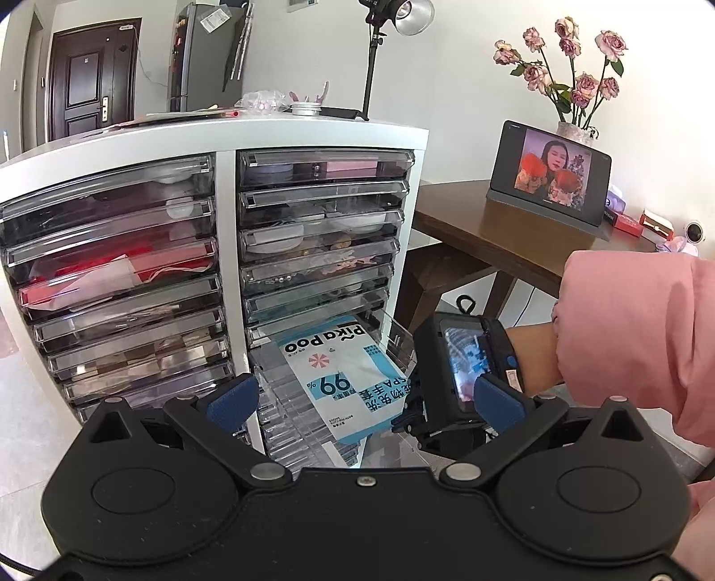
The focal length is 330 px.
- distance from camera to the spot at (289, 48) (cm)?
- 172.6 cm.
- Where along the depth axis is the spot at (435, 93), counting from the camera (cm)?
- Somewhere near 119.6 cm.
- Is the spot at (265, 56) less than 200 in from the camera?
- Yes.
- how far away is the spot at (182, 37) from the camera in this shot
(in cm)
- I'd say 172.6 cm.
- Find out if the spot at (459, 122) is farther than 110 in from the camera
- No.
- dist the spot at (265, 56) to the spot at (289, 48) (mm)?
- They're about 339 mm apart.
